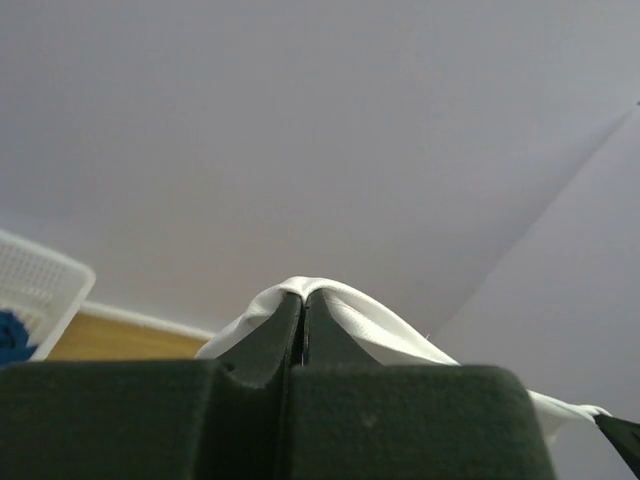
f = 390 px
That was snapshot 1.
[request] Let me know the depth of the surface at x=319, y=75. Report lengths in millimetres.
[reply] 652 mm
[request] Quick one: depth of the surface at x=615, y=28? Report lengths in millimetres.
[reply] 751 mm
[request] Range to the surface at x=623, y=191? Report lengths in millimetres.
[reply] 847 mm
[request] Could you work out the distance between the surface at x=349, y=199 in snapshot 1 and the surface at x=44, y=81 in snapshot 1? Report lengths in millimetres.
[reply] 535 mm
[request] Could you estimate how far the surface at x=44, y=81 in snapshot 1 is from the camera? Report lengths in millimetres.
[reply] 558 mm
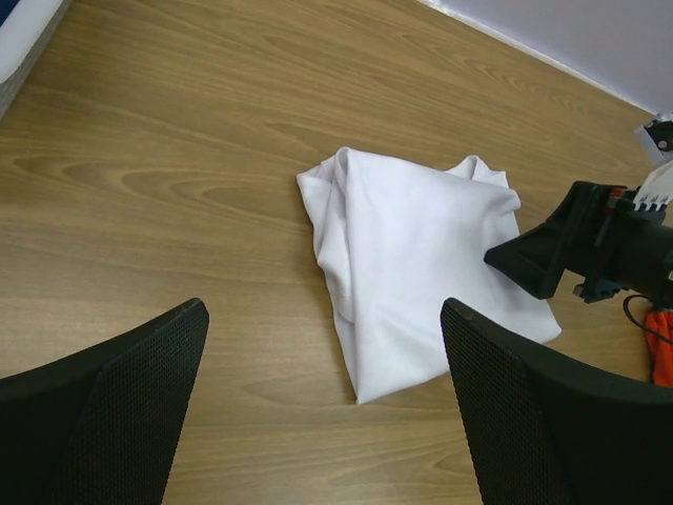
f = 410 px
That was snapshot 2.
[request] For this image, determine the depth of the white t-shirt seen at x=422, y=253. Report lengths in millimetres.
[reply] 372 mm
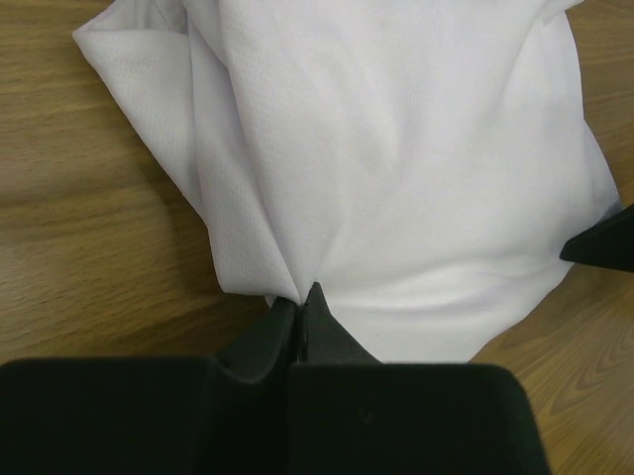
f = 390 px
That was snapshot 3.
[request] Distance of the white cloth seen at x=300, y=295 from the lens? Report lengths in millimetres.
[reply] 127 mm
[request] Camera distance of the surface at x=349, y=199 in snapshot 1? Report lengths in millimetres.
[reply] 800 mm
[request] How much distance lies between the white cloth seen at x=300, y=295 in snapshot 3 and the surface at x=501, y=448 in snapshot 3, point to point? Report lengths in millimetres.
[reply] 99 mm
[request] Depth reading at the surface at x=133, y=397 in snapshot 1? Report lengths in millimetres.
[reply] 32 mm
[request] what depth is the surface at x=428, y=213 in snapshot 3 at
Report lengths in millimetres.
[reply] 175 mm
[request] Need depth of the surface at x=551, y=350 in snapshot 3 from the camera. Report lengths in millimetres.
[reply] 256 mm
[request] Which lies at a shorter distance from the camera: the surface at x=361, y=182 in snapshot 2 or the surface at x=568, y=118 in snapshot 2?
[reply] The surface at x=361, y=182 in snapshot 2
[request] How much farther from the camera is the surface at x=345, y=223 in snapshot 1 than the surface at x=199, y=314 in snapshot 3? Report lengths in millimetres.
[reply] 691 mm
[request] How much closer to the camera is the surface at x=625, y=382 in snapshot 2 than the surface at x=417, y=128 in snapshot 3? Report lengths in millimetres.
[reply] 95 mm
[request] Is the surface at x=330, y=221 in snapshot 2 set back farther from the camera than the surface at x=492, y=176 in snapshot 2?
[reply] No
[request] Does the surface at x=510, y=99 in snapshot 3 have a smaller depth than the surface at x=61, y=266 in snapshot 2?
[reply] Yes
